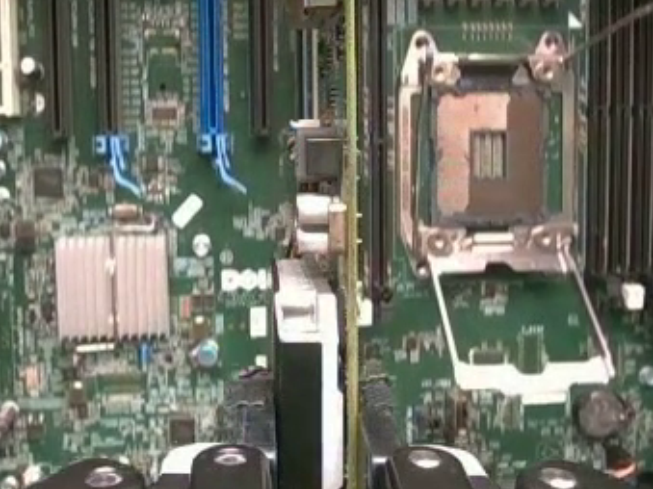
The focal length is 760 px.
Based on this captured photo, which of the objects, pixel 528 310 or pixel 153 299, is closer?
pixel 153 299

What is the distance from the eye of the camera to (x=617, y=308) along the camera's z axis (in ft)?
1.130

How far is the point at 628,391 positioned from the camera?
0.352m

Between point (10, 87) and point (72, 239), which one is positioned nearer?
point (10, 87)

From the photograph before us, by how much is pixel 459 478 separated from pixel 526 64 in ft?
0.806

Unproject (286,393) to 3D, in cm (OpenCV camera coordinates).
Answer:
(-0.7, 2.5, 13.1)

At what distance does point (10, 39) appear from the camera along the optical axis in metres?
0.275

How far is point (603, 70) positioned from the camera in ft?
1.066

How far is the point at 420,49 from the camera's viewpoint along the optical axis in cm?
31.3

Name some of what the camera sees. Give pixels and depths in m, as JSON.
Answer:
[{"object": "motherboard", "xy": [158, 70], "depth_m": 0.298}, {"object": "gpu", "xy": [307, 378], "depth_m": 0.131}]

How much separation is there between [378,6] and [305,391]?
0.214 meters

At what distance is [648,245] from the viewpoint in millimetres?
340

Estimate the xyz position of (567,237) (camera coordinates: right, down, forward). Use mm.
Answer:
(102, -4, 331)

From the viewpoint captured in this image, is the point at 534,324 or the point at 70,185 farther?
the point at 534,324

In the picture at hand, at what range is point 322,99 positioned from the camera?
0.308m

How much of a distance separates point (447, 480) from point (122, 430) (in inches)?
9.42

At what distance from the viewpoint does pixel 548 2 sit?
31.6 cm

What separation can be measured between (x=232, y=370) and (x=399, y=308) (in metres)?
0.075
